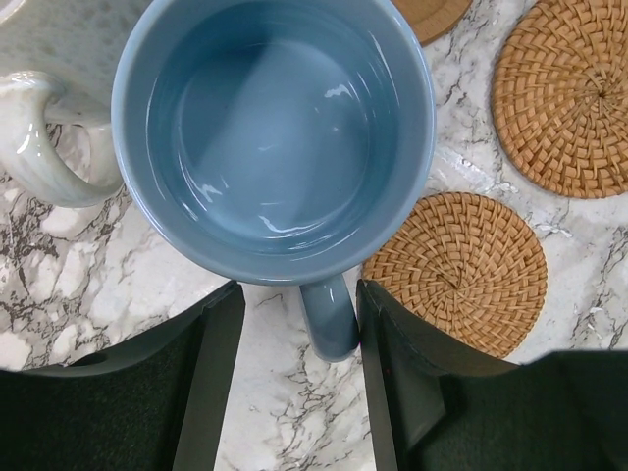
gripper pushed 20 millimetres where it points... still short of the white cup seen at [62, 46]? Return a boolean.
True
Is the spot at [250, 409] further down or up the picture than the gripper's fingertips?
Down.
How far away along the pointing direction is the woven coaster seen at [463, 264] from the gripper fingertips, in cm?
3.7 centimetres.
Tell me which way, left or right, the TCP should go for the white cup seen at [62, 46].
Left.
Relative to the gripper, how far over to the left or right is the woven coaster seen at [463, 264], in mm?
84 millimetres right.
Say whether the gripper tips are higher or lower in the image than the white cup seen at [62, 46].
Lower.
